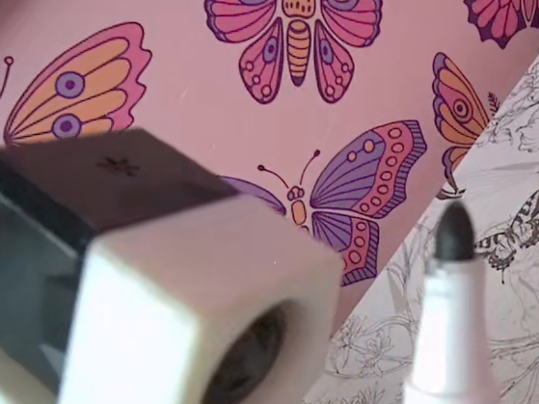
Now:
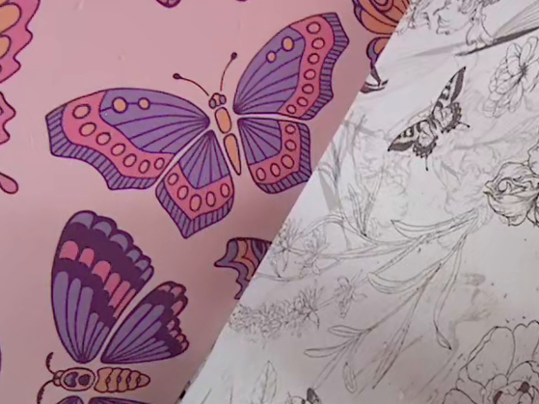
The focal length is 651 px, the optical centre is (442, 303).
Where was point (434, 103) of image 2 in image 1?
[513, 217]
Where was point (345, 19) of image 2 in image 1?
[425, 127]
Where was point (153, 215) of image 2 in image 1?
hidden
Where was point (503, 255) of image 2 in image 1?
out of view
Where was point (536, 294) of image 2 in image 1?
out of view
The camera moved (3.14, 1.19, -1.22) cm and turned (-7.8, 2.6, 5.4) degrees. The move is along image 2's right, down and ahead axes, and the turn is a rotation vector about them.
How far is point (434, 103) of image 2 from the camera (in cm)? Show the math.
In image 1: (513, 217)
Lens distortion: small, but non-square pixels can throw off triangulation
Estimated depth ≈ 54.5 cm
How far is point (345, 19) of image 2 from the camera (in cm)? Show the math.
In image 1: (425, 127)
Lens distortion: small, but non-square pixels can throw off triangulation
Estimated depth ≈ 68.4 cm
